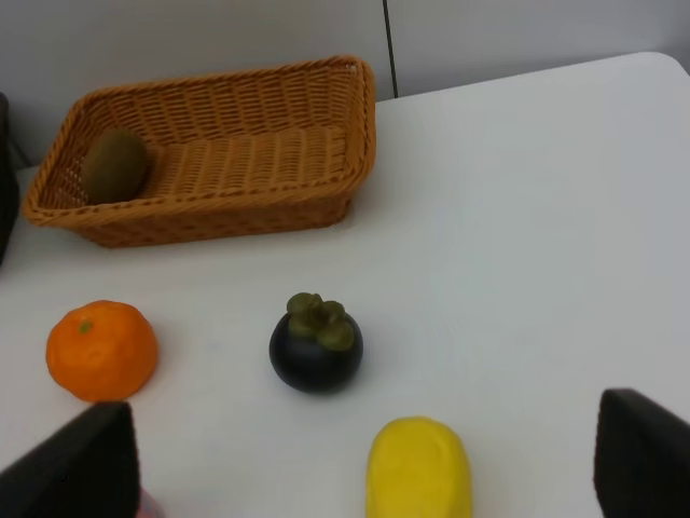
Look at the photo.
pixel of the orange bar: No orange bar visible
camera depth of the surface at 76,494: 97 mm
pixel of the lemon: 419,469
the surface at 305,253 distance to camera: 543 mm
